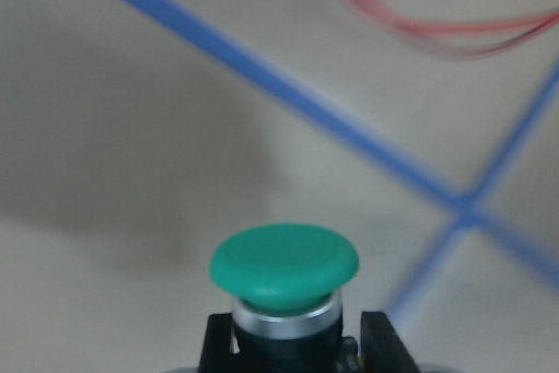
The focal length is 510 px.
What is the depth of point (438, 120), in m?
0.238
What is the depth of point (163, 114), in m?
0.209
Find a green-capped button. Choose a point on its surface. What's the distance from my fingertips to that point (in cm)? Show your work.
Where the fingertips would meet: at (296, 342), depth ≈ 16.0 cm
Green-capped button: at (279, 267), depth ≈ 13.6 cm
Forward = object depth - fingertip depth = 13.6 - 16.0 = -2.4 cm
Right of the fingertips ≈ -0.6 cm
Down from the fingertips ≈ -2.9 cm
Straight-line distance = √(forward² + right² + down²) = √((-2.4)² + (-0.6)² + (-2.9)²) = 3.8 cm
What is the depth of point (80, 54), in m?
0.197
